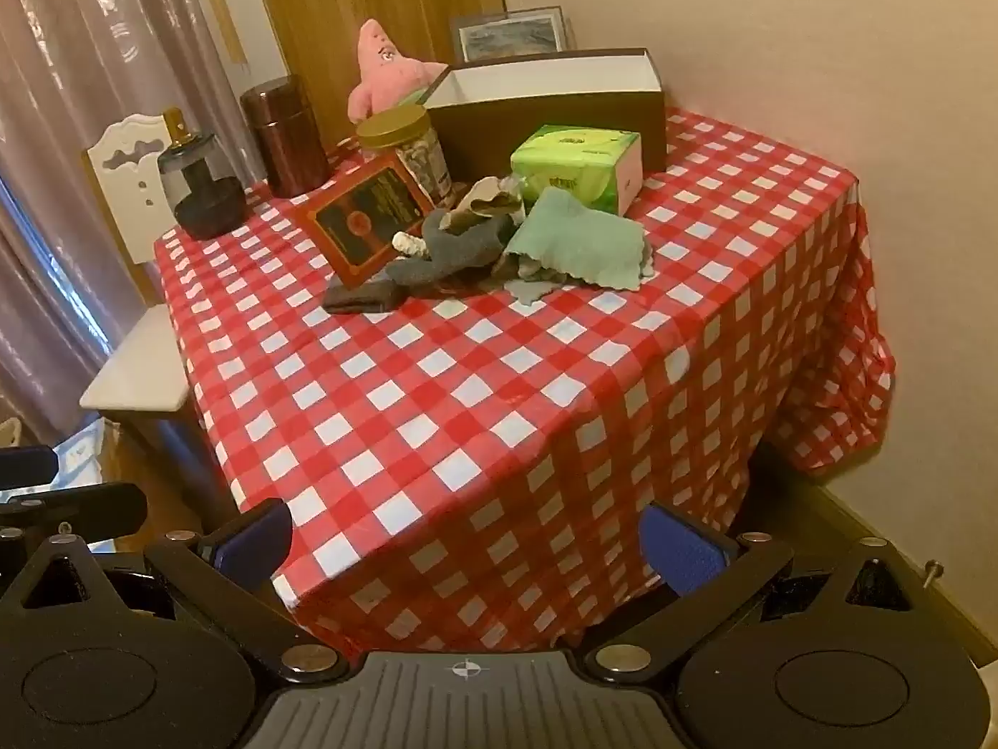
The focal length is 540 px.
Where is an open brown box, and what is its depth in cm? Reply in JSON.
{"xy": [545, 103], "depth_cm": 61.1}
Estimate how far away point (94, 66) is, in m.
1.144
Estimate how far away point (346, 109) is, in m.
0.930
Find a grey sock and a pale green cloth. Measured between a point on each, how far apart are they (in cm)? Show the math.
Grey sock: pixel (459, 253), depth ≈ 51.8 cm
Pale green cloth: pixel (581, 239), depth ≈ 50.6 cm
Gap in the image plane ≈ 12.1 cm
Depth gap = 51.8 - 50.6 = 1.2 cm
Distance = √(gap in the image plane² + depth gap²) = √(12.1² + 1.2²) = 12.2 cm
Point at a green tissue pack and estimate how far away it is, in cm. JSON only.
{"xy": [578, 164], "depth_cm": 54.7}
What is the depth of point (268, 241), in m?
0.733
